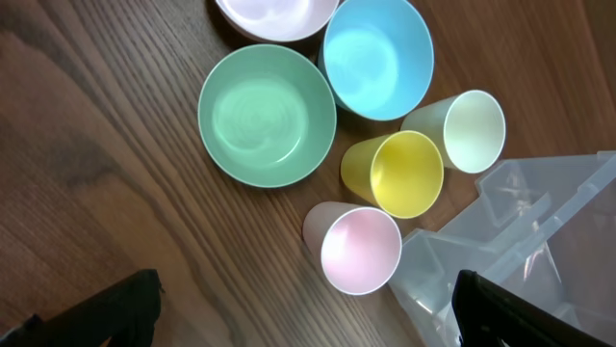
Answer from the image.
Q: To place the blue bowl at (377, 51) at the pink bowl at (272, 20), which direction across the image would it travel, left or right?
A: Left
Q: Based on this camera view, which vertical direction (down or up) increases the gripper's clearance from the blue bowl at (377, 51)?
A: Down
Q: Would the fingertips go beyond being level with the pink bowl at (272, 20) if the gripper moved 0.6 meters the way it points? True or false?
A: True
